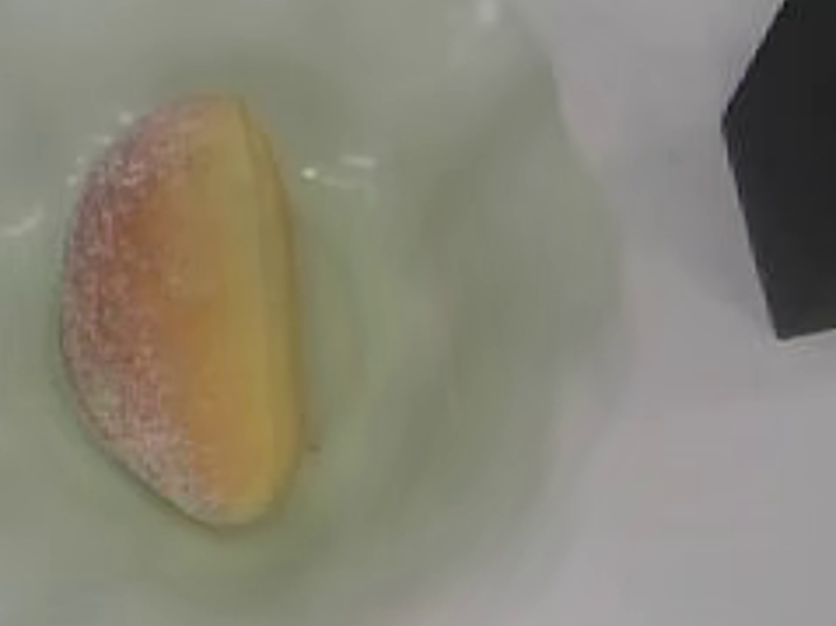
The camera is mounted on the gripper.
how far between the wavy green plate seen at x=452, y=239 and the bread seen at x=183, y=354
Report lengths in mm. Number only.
99
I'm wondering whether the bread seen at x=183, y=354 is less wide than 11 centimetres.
Yes
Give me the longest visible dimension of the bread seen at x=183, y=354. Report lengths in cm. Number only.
11.1
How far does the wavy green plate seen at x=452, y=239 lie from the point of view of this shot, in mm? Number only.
488
